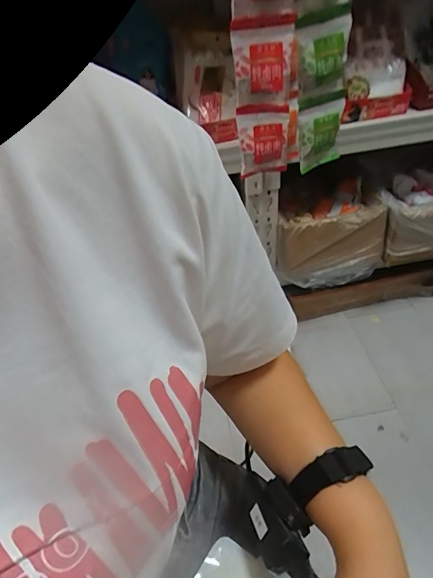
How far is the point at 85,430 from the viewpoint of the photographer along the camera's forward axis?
7.08 inches

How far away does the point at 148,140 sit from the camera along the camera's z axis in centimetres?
18.1

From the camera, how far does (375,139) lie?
36.68 inches

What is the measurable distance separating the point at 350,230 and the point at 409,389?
0.45 meters

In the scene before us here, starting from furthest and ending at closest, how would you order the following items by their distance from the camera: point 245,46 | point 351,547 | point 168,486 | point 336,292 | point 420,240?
point 336,292, point 420,240, point 245,46, point 351,547, point 168,486

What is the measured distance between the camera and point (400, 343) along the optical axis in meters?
1.09

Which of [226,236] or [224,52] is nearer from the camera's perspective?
[226,236]

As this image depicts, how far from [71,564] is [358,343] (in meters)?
1.03

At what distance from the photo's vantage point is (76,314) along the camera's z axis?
166 mm

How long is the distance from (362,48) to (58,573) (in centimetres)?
93.3

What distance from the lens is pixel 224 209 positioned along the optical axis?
0.740 feet

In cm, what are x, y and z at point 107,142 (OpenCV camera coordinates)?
(-4.8, -6.5, 17.3)

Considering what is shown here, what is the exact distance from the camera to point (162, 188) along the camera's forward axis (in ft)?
0.61

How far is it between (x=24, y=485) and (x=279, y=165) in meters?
0.68

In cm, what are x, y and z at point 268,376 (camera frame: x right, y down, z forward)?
(4.6, 7.7, 34.7)

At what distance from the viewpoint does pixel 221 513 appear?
393mm

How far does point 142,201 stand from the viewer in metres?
0.18

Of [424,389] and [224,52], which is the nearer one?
[224,52]

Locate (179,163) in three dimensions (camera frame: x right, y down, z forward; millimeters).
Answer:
(-18, -61, 189)

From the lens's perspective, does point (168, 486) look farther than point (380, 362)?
No

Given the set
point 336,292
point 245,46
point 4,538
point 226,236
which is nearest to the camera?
point 4,538

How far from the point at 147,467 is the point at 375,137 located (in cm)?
95.0

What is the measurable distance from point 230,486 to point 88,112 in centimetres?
40.2
